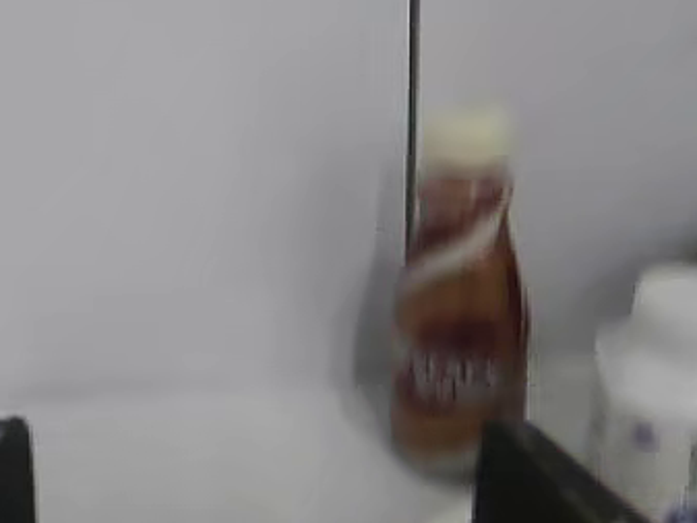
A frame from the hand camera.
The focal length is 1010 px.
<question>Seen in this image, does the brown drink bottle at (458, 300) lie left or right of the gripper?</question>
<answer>Right.</answer>
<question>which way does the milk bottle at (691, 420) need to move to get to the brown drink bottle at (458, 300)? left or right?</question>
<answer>Left.</answer>
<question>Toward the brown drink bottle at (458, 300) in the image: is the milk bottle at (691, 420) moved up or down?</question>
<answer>Up.</answer>
